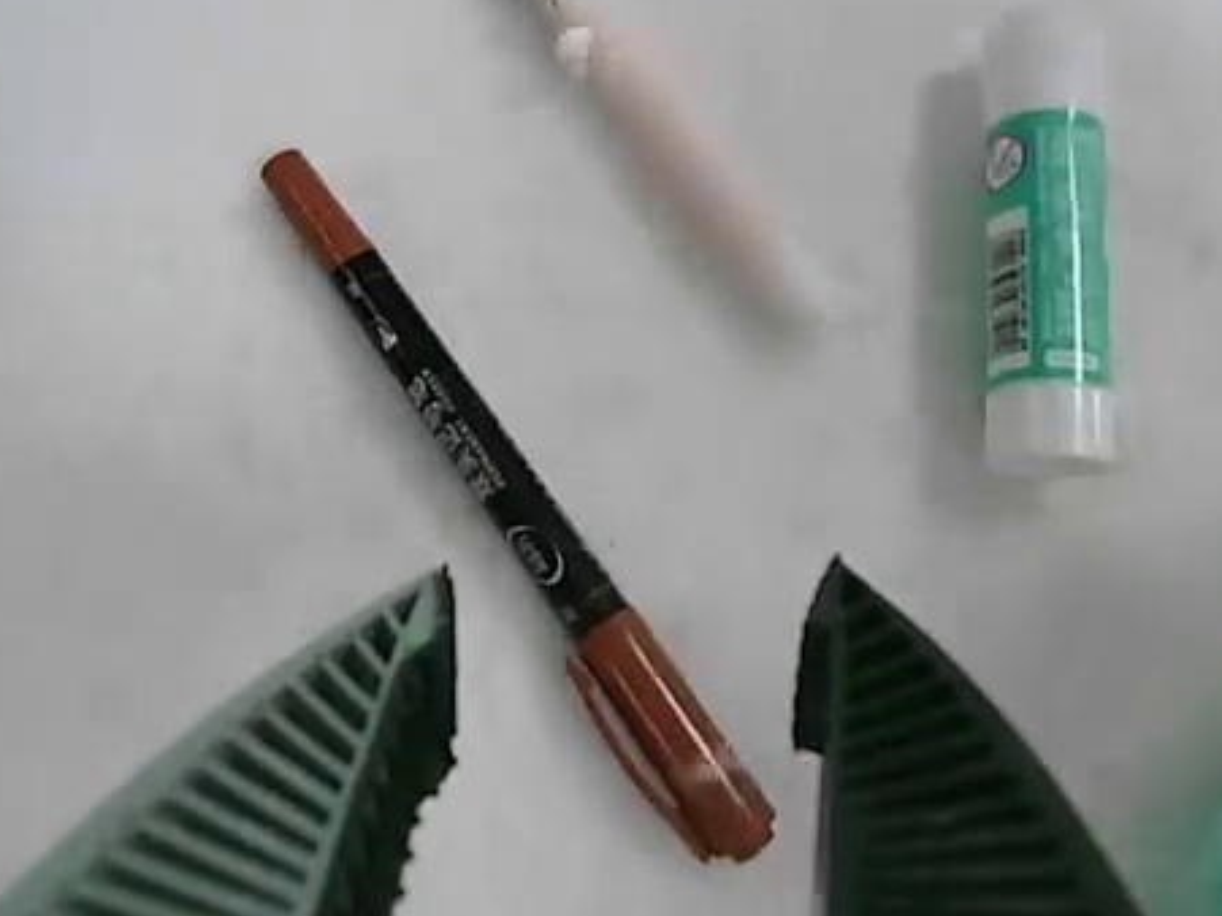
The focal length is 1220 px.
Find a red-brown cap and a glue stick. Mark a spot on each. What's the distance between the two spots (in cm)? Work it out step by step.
Red-brown cap: at (694, 779), depth ≈ 19.7 cm
Glue stick: at (1049, 326), depth ≈ 20.9 cm
Offset across the image ≈ 9.6 cm
Depth offset = 20.9 - 19.7 = 1.2 cm
Total distance = √(offset across the image² + depth offset²) = √(9.6² + 1.2²) = 9.7 cm
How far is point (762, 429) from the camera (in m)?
0.215
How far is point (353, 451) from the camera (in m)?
0.222
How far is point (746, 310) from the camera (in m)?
0.222
